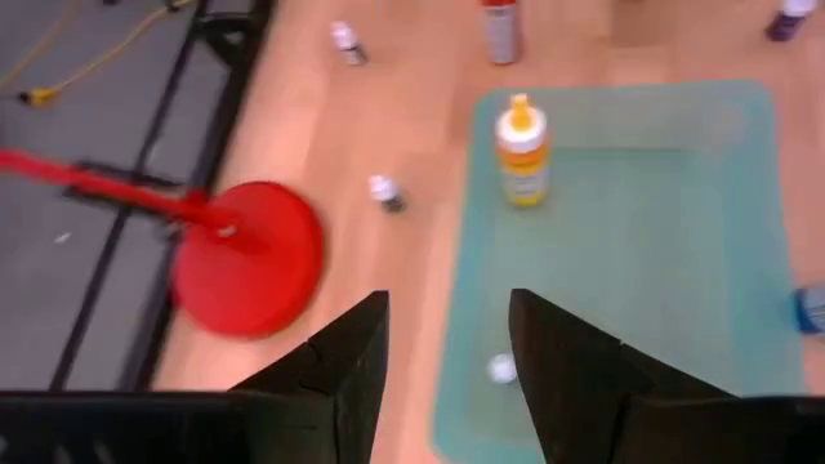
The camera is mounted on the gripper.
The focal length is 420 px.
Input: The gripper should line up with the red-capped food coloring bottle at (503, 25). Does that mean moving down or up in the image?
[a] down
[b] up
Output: [b]
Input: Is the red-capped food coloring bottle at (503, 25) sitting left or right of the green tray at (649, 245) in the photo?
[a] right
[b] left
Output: [b]
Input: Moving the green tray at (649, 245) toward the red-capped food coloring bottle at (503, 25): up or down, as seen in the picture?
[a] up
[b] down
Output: [a]
